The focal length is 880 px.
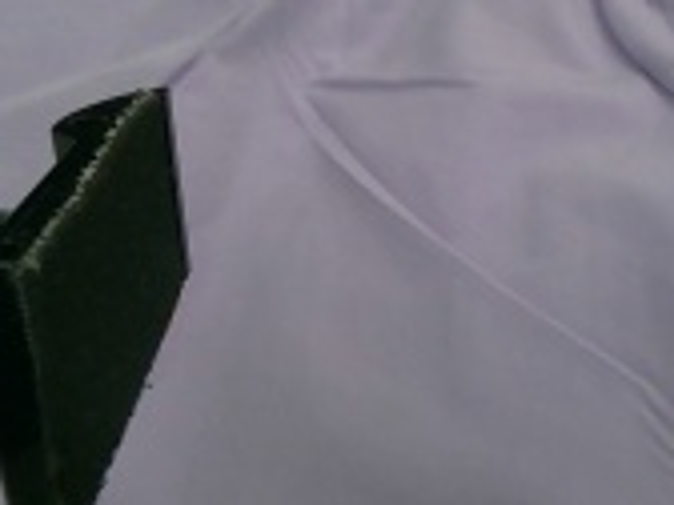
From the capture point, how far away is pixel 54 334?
78 millimetres

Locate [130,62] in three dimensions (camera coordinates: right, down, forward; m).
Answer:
(-0.059, -0.055, 0.253)

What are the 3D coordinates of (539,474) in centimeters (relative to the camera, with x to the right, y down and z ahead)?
(4.0, 4.3, 17.2)

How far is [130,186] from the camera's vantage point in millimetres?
95

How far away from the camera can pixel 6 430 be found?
7.7cm

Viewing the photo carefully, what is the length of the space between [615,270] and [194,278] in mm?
97

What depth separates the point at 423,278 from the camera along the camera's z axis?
0.657 ft

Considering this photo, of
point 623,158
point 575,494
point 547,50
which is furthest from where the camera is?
point 547,50

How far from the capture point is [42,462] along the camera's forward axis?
0.078 metres

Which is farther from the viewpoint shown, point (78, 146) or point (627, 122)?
point (627, 122)

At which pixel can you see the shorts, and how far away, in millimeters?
(435, 210), 210 millimeters

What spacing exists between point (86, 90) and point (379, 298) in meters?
0.110

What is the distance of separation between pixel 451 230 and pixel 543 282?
0.026m

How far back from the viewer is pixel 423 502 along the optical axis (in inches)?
6.78

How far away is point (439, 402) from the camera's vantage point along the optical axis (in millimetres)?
183

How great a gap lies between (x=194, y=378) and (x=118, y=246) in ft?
0.348

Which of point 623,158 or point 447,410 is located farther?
point 623,158

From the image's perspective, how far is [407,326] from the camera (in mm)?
194
